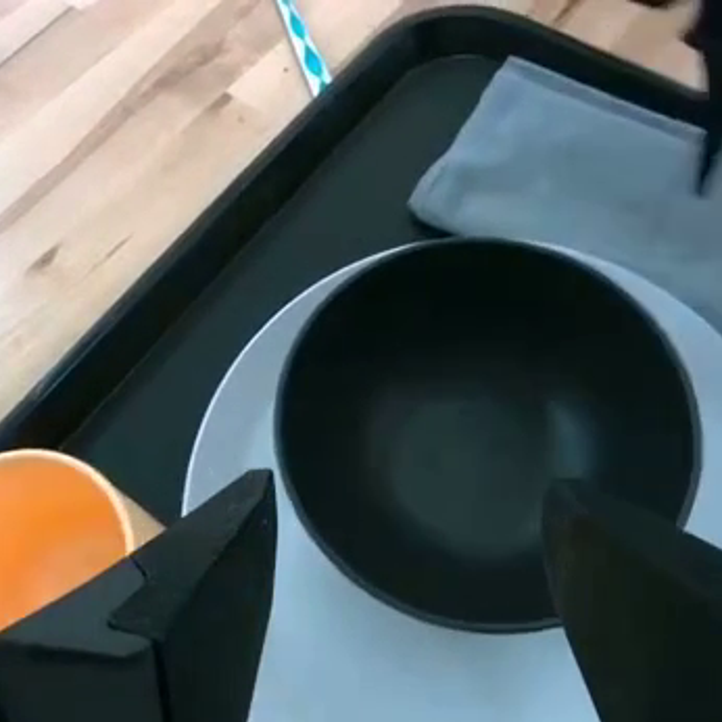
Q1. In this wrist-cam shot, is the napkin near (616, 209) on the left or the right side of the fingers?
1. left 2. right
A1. 2

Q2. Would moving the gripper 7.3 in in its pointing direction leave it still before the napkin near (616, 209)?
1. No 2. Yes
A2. 2

